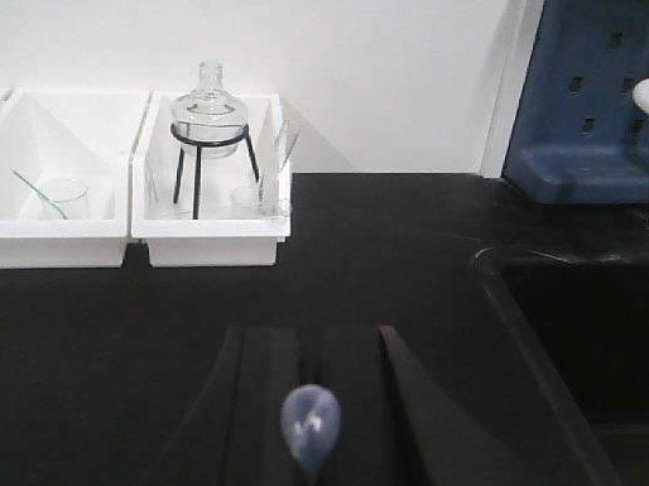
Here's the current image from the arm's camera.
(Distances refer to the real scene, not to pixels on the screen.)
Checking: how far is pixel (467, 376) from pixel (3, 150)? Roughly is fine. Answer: 20 inches
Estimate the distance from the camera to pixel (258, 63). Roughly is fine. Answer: Around 29 inches.
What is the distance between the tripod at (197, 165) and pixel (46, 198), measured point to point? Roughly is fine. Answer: I'd say 6 inches.
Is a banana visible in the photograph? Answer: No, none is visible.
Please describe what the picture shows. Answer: The picture shows a black work surface with white bins holding clear vessels, one of which rests on a black stand, along with a blue panel at the right and dark gripper fingers in the foreground.
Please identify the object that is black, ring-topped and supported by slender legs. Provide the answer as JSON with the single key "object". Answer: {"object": "tripod stand"}
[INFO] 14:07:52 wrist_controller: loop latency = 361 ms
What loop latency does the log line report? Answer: 361 ms
